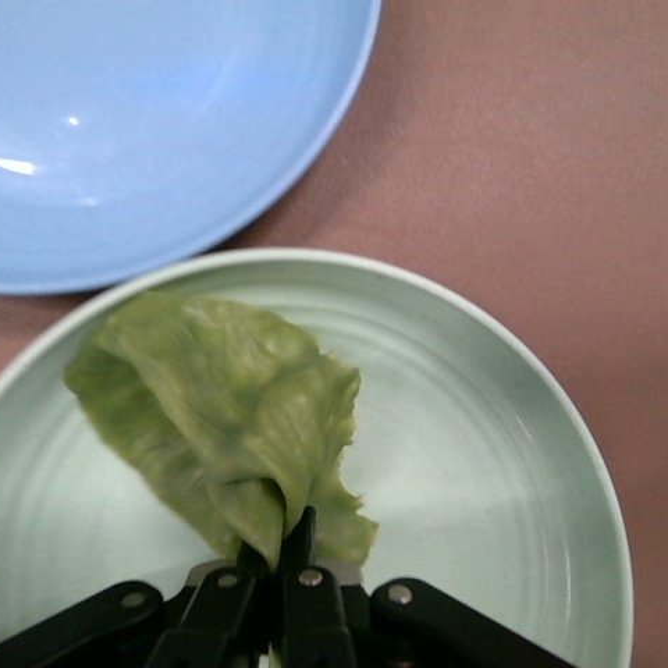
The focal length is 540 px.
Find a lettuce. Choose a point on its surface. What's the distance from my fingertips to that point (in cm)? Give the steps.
Where the fingertips would meet: at (282, 532), depth ≈ 16.4 cm
Lettuce: at (220, 400), depth ≈ 14.6 cm
Forward = object depth - fingertip depth = 14.6 - 16.4 = -1.8 cm
Right of the fingertips ≈ -1.6 cm
Down from the fingertips ≈ -4.2 cm
Distance = sqrt(forward^2 + right^2 + down^2) = sqrt((-1.8)^2 + (-1.6)^2 + (-4.2)^2) = 4.8 cm
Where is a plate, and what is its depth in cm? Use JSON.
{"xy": [473, 462], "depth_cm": 17.9}
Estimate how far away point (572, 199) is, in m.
0.184
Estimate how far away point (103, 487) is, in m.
0.170
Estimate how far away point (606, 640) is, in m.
0.170
